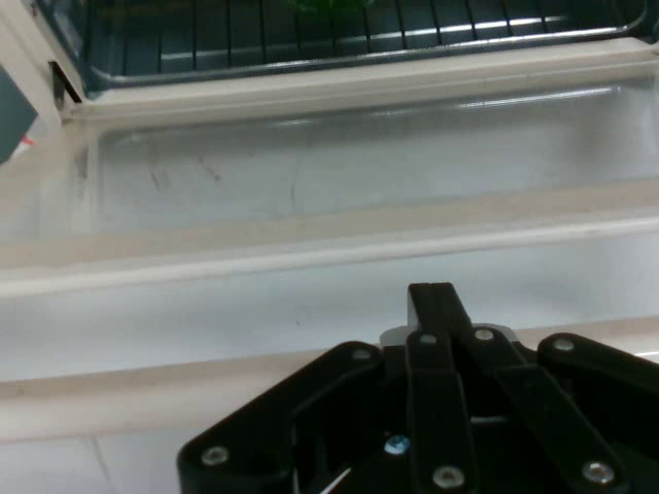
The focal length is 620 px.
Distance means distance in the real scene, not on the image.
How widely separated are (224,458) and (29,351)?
339 millimetres

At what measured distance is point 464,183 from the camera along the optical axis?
1.441 feet

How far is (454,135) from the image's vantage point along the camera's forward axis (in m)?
0.46

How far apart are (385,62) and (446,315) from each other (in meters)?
0.33

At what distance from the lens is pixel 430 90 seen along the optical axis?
0.45 m

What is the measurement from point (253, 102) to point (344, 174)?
0.267 feet

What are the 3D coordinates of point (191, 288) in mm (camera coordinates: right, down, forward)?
(-92, 28, 412)

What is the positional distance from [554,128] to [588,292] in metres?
0.13

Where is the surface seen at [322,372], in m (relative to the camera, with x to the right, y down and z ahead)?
(-0.002, 0.027, 0.135)

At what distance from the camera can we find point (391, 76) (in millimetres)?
432

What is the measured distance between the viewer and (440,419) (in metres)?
0.11

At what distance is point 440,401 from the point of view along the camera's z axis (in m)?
0.12

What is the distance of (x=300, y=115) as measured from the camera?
462mm

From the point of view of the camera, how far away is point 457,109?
467mm

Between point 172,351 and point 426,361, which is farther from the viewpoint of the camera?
point 172,351

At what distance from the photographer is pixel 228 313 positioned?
0.41 metres

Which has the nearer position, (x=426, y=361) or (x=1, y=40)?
(x=426, y=361)

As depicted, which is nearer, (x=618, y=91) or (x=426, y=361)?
(x=426, y=361)

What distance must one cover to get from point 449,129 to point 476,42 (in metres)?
0.06

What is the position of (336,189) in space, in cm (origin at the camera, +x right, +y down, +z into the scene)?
(0.4, -4.0, 44.2)

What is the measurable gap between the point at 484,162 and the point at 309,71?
0.459 ft
